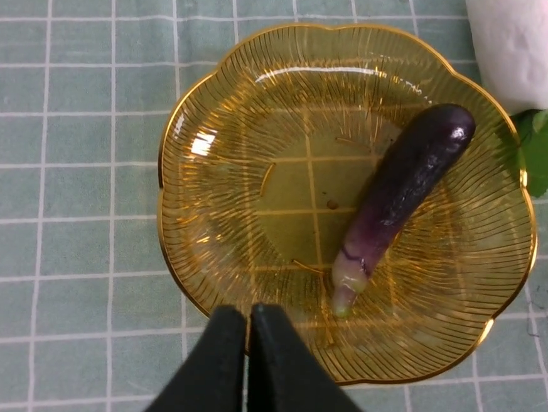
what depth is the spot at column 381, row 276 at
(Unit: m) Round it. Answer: From where the picture was taken, the spot at column 381, row 276 is about 0.40 meters away.
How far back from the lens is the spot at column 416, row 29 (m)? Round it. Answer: The spot at column 416, row 29 appears at a camera distance of 0.46 meters.
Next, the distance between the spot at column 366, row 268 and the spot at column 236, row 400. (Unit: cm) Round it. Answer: In the real scene, the spot at column 366, row 268 and the spot at column 236, row 400 are separated by 29 centimeters, point to point.
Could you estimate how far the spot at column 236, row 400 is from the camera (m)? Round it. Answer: The range from the camera to the spot at column 236, row 400 is 0.08 meters.
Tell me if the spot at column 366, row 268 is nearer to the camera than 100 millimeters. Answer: No.
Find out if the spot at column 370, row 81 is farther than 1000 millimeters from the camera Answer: No.
